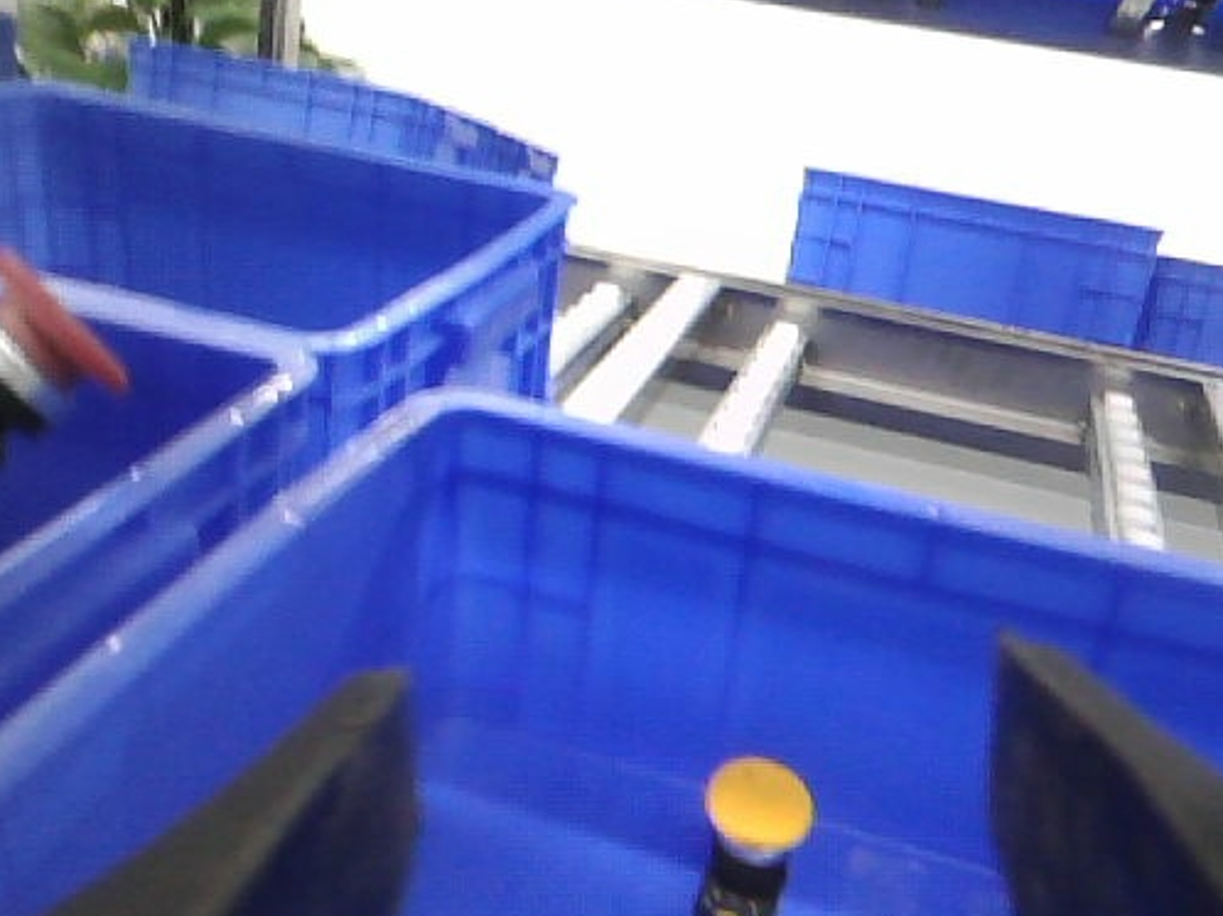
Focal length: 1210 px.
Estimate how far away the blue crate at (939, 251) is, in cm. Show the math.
Physical size ≈ 42.2 cm
Edge pixels: (798, 226), (1146, 289)
Apparent size = sqrt((1146 - 798)^2 + (289 - 226)^2) = 354 px
Distance from the camera = focal length * physical size / apparent size = 1210 * 42.2 / 354 = 144.2 cm
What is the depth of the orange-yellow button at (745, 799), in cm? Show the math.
Physical size ≈ 3.9 cm
Edge pixels: (707, 787), (812, 822)
Apparent size = sqrt((812 - 707)^2 + (822 - 787)^2) = 111 px
Distance from the camera = focal length * physical size / apparent size = 1210 * 3.9 / 111 = 42.5 cm
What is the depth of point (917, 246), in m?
1.49
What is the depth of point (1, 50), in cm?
149.0
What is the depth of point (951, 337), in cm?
112.8
